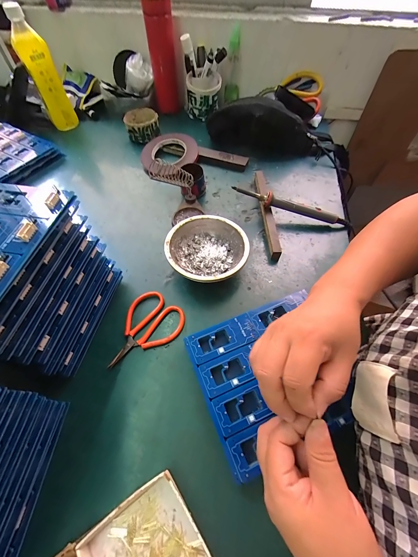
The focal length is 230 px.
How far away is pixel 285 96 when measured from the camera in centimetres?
57.4

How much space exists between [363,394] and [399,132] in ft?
2.408

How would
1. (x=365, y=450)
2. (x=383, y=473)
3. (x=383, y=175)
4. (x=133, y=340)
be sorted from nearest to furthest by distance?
1. (x=383, y=473)
2. (x=365, y=450)
3. (x=133, y=340)
4. (x=383, y=175)

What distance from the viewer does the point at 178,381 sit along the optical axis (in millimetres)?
302

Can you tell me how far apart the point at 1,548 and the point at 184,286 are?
324mm

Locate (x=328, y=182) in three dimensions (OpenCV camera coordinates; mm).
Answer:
(260, -208, 509)

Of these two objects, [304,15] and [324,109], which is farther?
[324,109]

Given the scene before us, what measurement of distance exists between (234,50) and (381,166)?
520 mm

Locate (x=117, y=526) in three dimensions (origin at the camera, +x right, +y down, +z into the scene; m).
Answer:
(-0.090, 0.243, 0.230)

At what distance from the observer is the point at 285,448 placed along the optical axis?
188 millimetres

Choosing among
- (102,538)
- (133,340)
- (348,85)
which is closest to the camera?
(102,538)

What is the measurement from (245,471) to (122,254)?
1.159 feet

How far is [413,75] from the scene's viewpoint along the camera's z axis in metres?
0.509

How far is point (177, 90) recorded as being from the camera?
24.37 inches

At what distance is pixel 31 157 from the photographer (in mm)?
525

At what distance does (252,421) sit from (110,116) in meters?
0.792

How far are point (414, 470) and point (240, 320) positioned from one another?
8.13 inches

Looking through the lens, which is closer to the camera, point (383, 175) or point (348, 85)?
point (348, 85)

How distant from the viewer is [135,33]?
0.548 metres

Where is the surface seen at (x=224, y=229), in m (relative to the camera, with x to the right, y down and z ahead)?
(0.027, -0.084, 0.407)

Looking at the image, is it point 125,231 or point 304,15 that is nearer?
point 125,231

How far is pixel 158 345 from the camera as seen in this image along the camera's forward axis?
32.4cm

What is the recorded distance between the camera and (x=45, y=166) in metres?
0.550
